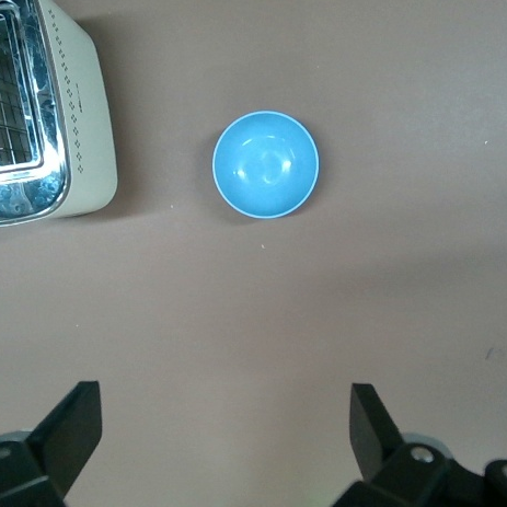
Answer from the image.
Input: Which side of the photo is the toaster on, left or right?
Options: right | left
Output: left
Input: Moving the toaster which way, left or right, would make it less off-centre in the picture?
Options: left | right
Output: right
